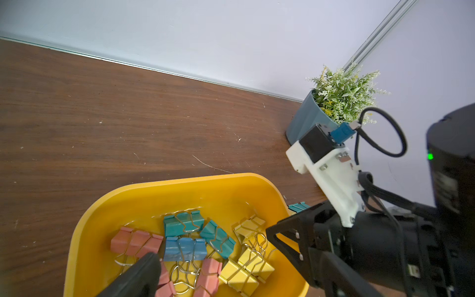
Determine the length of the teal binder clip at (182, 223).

Best guess, 0.053 m.

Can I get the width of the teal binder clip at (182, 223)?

Around 0.030 m across.

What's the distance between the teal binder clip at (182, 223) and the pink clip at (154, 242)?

Roughly 0.039 m in a straight line.

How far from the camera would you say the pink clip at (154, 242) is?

Its depth is about 0.207 m.

